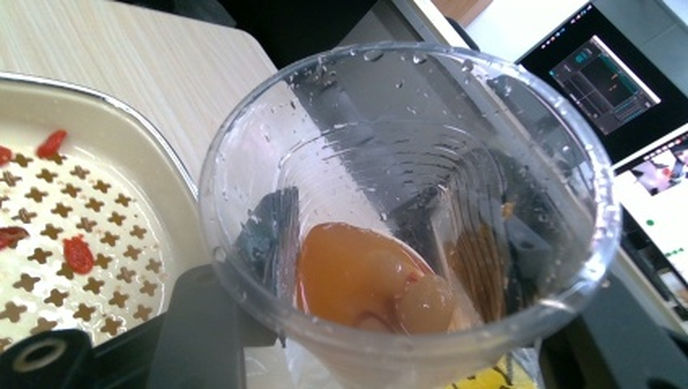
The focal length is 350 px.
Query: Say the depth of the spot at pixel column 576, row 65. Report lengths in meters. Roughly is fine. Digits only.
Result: 1.6
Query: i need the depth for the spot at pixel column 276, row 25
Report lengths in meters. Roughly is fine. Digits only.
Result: 1.4
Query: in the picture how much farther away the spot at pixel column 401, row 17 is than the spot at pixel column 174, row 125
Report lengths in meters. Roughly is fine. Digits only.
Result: 1.2
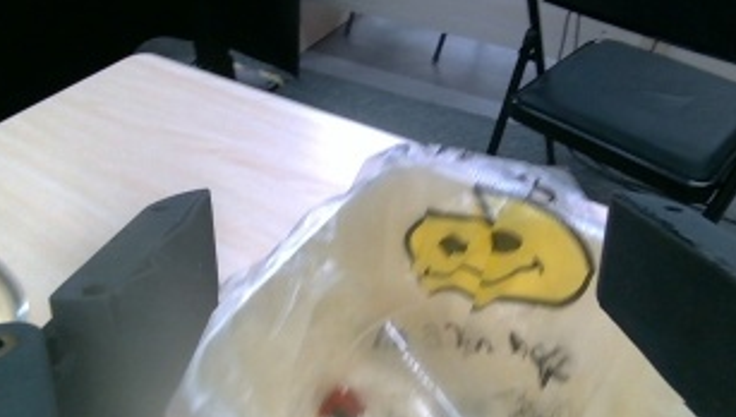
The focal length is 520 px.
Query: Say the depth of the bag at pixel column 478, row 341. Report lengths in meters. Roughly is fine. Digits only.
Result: 0.3
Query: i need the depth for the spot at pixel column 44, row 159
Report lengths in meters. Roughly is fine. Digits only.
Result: 0.5
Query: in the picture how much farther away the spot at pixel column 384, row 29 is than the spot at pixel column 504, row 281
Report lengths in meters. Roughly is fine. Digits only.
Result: 1.8
